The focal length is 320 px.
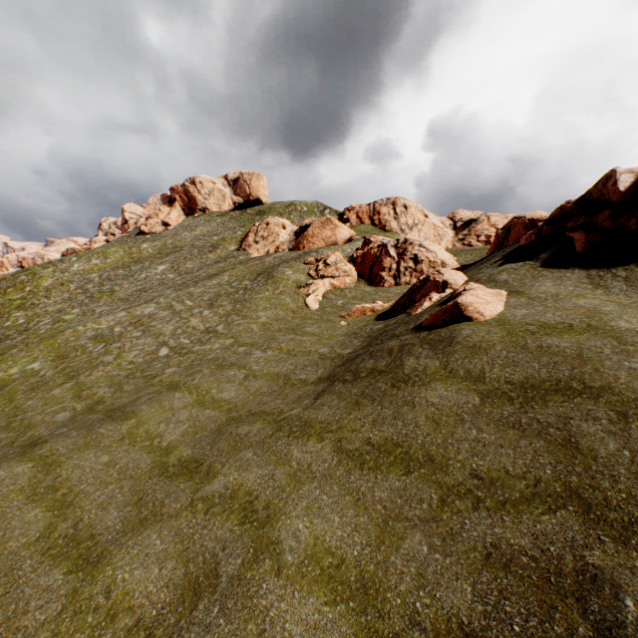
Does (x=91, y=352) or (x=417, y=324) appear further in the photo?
(x=91, y=352)

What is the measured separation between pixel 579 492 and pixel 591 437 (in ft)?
5.25

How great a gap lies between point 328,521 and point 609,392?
7902 millimetres

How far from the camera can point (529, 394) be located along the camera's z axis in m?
9.20

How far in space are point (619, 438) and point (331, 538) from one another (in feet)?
22.5

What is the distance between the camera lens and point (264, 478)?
373 inches

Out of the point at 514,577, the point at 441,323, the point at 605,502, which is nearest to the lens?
the point at 514,577

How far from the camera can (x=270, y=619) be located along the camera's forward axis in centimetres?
610

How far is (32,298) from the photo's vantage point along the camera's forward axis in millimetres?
45750

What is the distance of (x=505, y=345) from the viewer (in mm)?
11227

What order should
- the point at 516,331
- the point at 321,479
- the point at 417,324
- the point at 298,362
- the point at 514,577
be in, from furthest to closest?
the point at 298,362
the point at 417,324
the point at 516,331
the point at 321,479
the point at 514,577

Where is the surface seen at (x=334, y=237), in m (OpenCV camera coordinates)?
(2.28, -12.01, 47.16)

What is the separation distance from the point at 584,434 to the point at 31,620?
13260 mm

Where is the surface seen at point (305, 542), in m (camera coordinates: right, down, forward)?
(-0.31, 5.17, 7.37)

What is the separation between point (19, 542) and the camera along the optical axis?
901 cm

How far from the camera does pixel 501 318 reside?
42.4 ft

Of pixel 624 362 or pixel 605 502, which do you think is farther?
pixel 624 362

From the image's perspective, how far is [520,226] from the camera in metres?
27.4

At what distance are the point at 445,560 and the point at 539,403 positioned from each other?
5.01 m

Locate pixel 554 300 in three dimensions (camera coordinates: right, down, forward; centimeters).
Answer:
(988, -77, 1337)

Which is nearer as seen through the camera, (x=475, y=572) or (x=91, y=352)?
(x=475, y=572)

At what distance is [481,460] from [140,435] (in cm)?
1281

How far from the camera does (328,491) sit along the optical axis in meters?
8.55
